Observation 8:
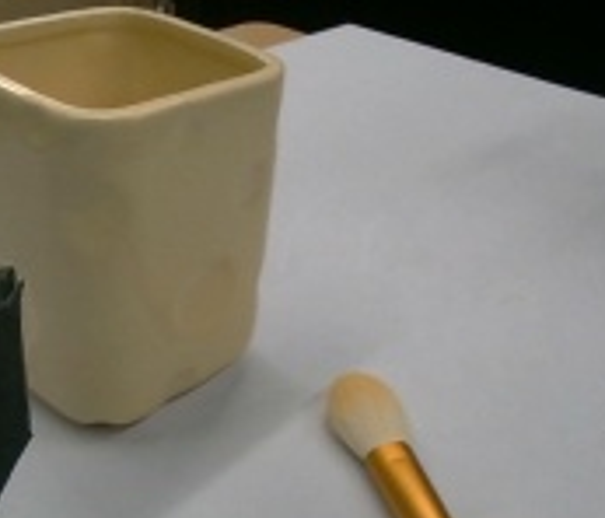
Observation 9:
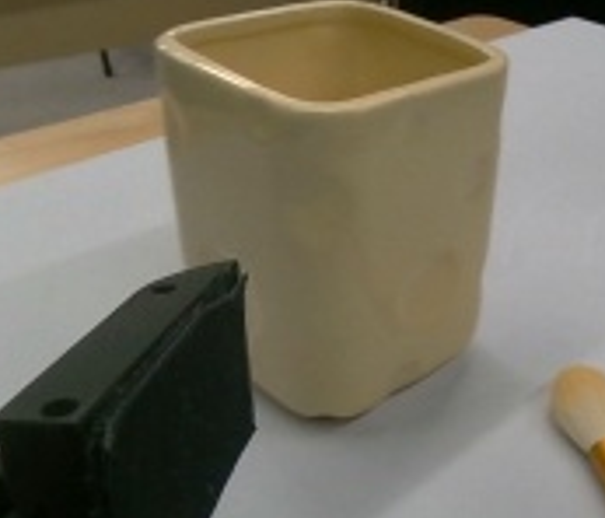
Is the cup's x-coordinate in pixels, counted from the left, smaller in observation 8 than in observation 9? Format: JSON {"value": "yes"}
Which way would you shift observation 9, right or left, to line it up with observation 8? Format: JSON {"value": "left"}
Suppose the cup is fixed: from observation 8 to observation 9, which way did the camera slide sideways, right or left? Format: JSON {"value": "left"}
